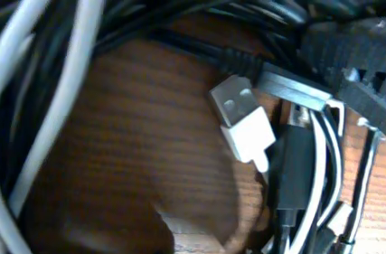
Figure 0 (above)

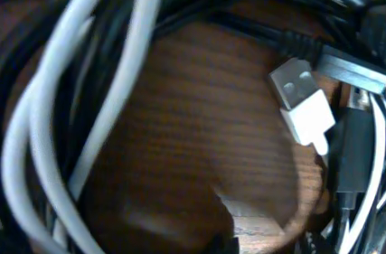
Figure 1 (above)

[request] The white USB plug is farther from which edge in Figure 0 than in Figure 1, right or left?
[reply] Right.
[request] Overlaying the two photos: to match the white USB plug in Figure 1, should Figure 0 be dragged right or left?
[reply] Right.
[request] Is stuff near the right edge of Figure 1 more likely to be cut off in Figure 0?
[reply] No.
